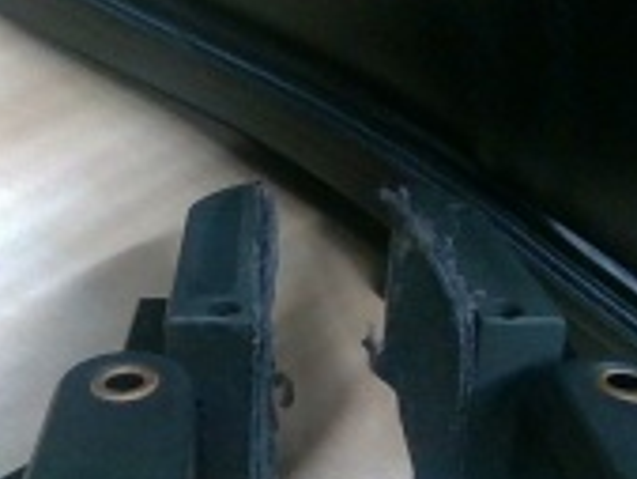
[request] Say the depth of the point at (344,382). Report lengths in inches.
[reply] about 5.4 inches
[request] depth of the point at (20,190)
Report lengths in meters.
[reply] about 0.124 meters
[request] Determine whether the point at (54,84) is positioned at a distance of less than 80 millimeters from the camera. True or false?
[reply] false
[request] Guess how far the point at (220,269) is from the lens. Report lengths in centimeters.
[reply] about 8.3 centimeters
